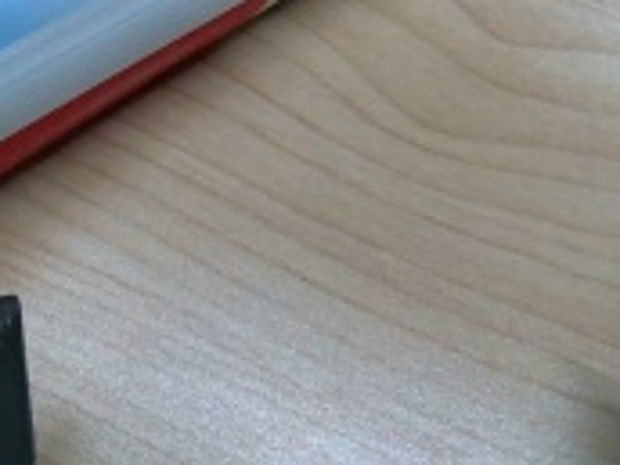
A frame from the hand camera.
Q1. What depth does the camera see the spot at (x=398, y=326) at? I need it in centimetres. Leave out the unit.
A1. 11.3

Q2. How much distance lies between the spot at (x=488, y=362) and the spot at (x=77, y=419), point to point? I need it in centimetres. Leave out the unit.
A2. 5.8

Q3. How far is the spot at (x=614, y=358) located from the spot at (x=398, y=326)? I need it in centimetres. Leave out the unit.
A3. 3.1

